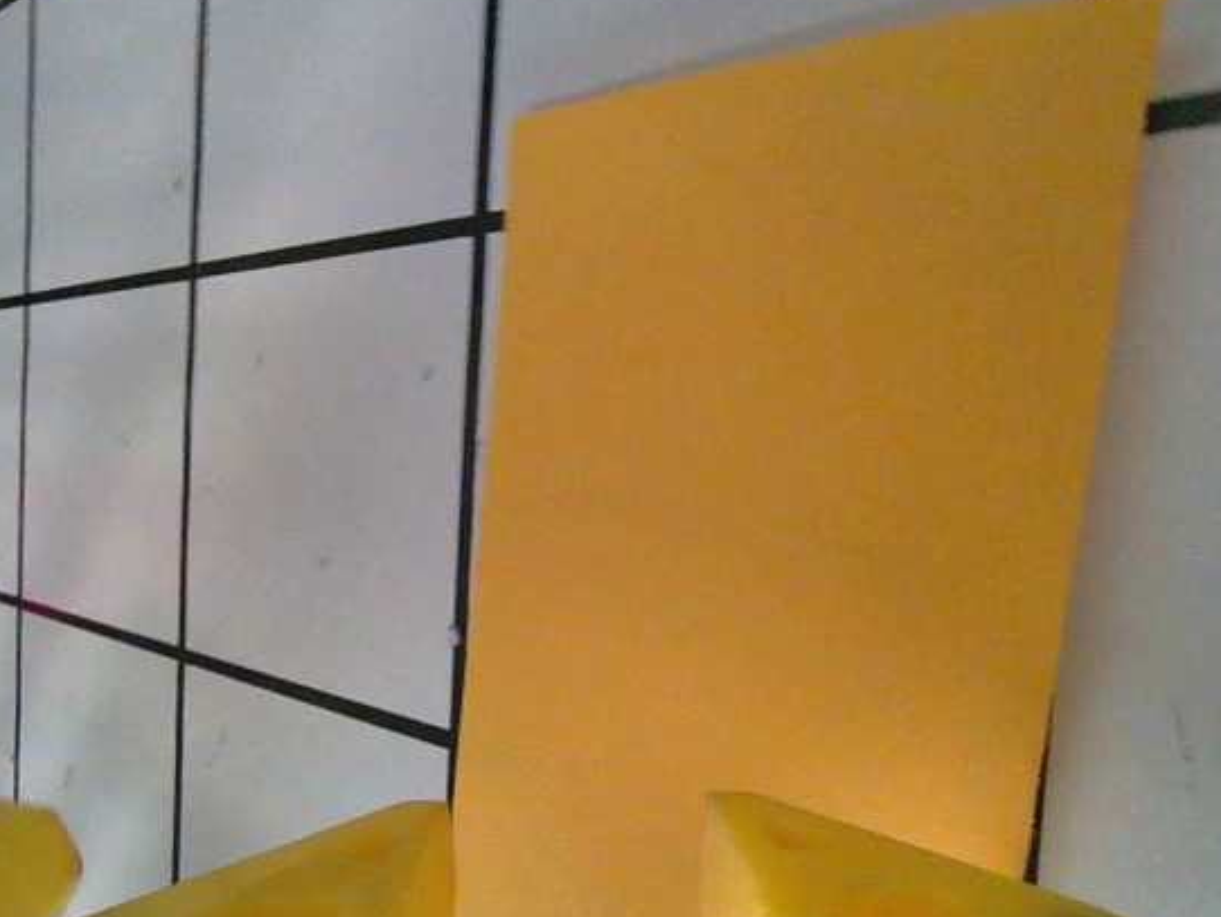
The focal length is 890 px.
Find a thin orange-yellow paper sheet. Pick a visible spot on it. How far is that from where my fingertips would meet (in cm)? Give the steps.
Where the fingertips would meet: pixel (573, 844), depth: about 9.3 cm
Thin orange-yellow paper sheet: pixel (812, 282), depth: about 12.9 cm
Forward = object depth - fingertip depth = 12.9 - 9.3 = 3.6 cm
Right of the fingertips: about 3.6 cm
Down from the fingertips: about -6.8 cm
Straight-line distance = sqrt(forward^2 + right^2 + down^2) = sqrt(3.6^2 + 3.6^2 + (-6.8)^2) = 8.5 cm
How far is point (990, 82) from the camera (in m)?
0.114
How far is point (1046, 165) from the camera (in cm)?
11.0
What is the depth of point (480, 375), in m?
0.169
